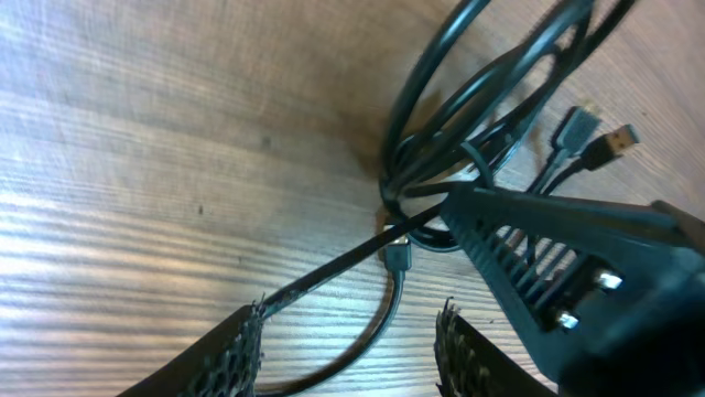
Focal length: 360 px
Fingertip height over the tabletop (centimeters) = 7.9
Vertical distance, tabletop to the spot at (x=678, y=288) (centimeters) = 11.1
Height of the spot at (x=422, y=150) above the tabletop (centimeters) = 1.5
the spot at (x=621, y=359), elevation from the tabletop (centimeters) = 10.8
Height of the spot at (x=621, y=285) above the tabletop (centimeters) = 9.9
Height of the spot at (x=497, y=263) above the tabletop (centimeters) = 6.2
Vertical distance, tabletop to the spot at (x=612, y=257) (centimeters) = 9.4
